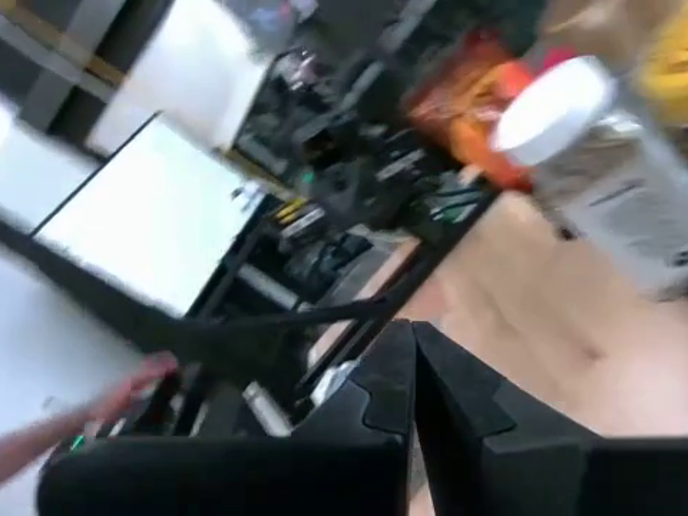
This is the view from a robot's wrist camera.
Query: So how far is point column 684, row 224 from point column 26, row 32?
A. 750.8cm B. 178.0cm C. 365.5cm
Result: C. 365.5cm
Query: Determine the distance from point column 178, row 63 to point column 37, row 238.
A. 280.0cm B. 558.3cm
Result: A. 280.0cm
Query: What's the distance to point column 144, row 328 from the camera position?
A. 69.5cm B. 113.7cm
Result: A. 69.5cm
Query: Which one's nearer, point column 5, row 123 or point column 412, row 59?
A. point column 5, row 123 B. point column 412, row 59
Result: B. point column 412, row 59
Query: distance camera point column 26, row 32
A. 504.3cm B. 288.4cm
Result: B. 288.4cm
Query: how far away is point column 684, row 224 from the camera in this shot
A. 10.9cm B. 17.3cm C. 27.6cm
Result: B. 17.3cm
